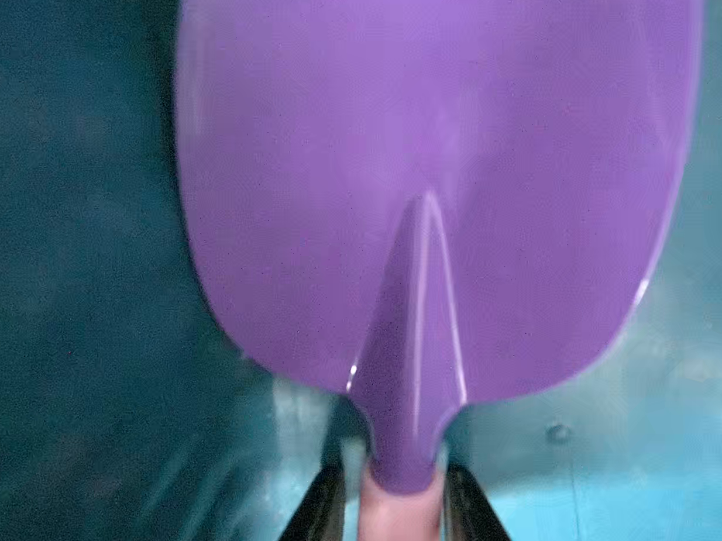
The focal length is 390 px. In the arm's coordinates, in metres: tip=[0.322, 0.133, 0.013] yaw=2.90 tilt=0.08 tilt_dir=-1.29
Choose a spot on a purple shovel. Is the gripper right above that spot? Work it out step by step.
Purple shovel: at (439, 72)
Spot straight below the gripper: (405, 488)
Error right in the picture ≈ 0.005 m
Error up in the picture ≈ 0.086 m
Picture right, in the arm's axes = (cos(yaw), sin(yaw)) = (cos(2.90), sin(2.90)) = (-0.971, 0.239)
Picture up, in the arm's axes = (-sin(yaw), cos(yaw)) = (-0.239, -0.971)
Move = error right × picture right + error up × picture up = 0.005 × (-0.971, 0.239) + 0.086 × (-0.239, -0.971) = (-0.025, -0.082) m
Target = tip + move = (0.322, 0.133) + (-0.025, -0.082) = (0.297, 0.051) m
Length of the move = √((-0.025)² + (-0.082)²) = 0.086 m
Lined up (within 0.02 m)? 0.086 ≥ 0.02, so no
